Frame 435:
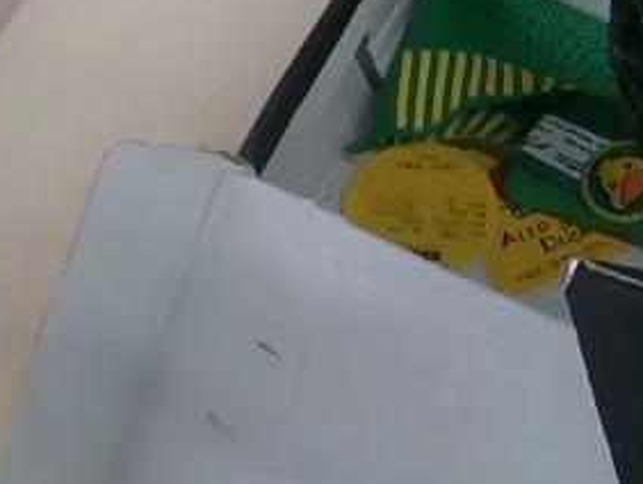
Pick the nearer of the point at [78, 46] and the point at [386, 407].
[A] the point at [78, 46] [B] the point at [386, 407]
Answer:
B
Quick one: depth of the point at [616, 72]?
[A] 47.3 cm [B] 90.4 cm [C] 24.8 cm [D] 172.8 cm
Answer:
C
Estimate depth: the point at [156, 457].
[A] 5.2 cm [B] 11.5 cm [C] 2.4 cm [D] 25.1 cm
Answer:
D
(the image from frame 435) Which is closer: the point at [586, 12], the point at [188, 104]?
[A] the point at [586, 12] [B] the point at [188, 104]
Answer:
A
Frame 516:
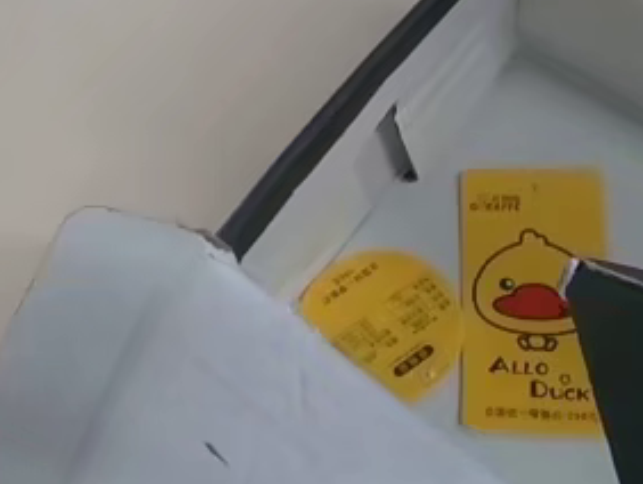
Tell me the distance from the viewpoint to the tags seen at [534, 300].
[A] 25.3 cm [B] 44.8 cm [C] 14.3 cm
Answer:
A
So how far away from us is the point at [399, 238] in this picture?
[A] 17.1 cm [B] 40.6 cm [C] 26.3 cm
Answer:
C
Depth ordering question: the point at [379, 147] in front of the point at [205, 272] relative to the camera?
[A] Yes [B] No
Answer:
B
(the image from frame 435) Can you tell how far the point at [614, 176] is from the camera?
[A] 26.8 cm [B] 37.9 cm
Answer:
A
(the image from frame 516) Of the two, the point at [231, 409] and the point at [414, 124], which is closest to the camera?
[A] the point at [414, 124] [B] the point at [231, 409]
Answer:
B
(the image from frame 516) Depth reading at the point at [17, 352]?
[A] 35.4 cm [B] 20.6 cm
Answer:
B
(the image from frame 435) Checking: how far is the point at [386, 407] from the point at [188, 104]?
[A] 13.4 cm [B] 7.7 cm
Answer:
A
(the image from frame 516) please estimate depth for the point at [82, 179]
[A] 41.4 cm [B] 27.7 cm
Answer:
B
